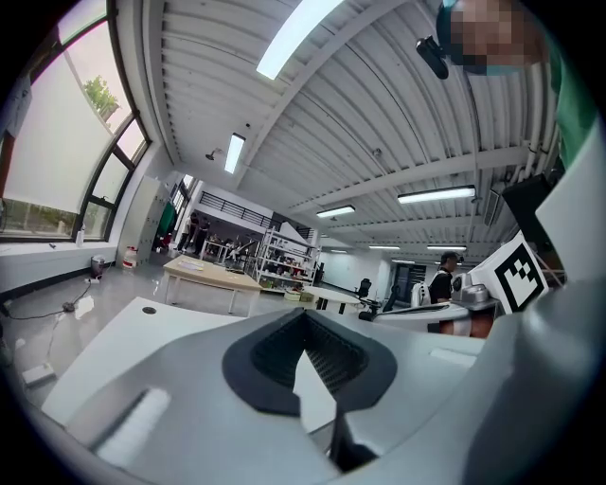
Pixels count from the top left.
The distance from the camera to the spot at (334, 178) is 2.64 metres.
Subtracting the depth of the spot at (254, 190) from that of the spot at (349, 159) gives -2.02 metres.
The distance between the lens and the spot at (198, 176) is 3.26 metres.
